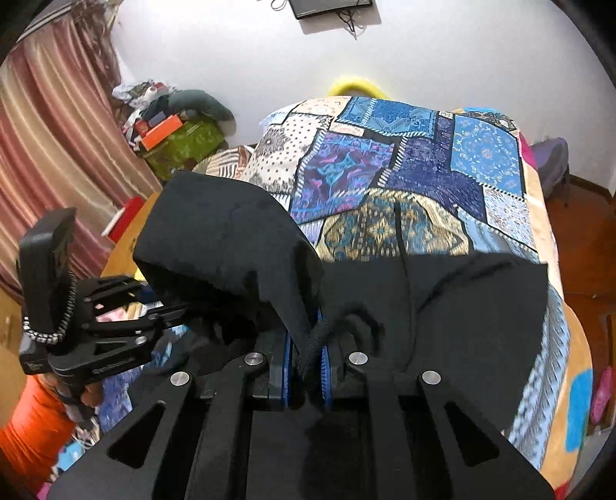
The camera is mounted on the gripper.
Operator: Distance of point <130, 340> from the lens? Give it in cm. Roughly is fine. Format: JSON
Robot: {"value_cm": 12}
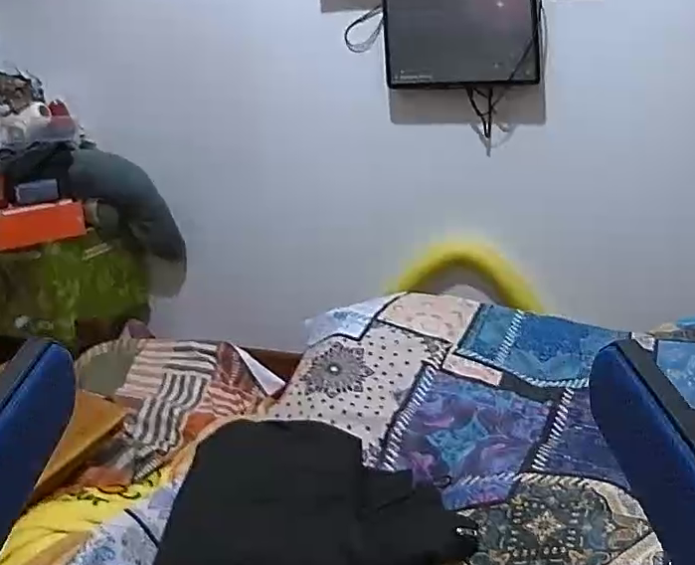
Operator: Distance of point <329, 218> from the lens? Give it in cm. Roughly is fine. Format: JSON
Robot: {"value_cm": 173}
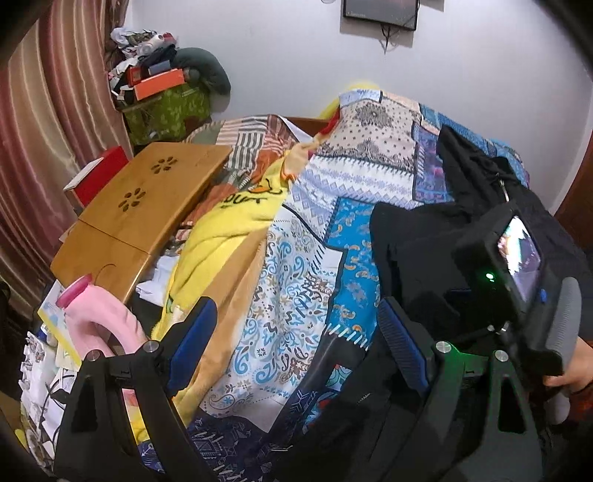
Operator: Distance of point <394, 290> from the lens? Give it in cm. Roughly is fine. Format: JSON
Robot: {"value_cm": 25}
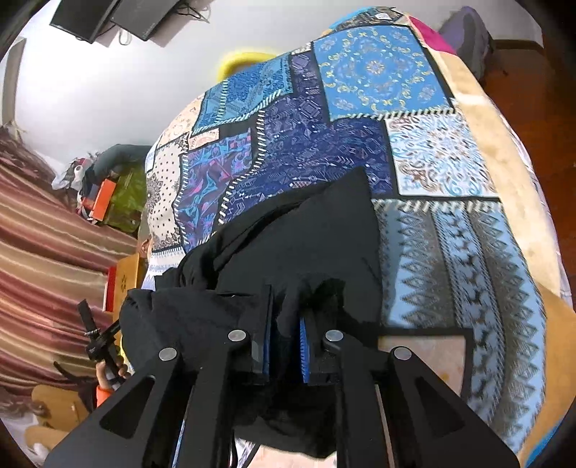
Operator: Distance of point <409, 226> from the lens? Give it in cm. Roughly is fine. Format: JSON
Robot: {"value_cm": 17}
